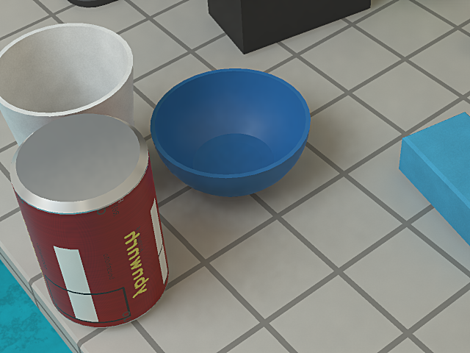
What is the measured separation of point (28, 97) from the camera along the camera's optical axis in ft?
1.894

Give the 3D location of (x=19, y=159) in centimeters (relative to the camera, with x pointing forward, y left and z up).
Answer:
(47.6, 11.4, 0.9)

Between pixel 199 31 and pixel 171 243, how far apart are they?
0.723ft

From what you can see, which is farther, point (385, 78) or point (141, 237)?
point (385, 78)

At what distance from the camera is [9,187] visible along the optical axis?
0.616m

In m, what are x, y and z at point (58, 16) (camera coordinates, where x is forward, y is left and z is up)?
(0.749, 0.147, 0.133)

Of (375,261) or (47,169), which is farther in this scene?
(375,261)

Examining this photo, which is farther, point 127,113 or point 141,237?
point 127,113

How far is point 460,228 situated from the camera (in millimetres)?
559

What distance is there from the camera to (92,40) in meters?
0.568

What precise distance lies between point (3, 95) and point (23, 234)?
9.5cm

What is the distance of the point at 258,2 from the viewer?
0.672m

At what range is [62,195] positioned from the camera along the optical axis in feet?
1.496

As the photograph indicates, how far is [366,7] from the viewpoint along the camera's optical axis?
28.71 inches

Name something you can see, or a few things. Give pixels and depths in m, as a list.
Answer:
- bowl (230, 131): 0.634 m

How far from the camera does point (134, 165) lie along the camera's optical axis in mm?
468

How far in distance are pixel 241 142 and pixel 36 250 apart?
185 mm

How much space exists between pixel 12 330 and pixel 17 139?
1129 mm
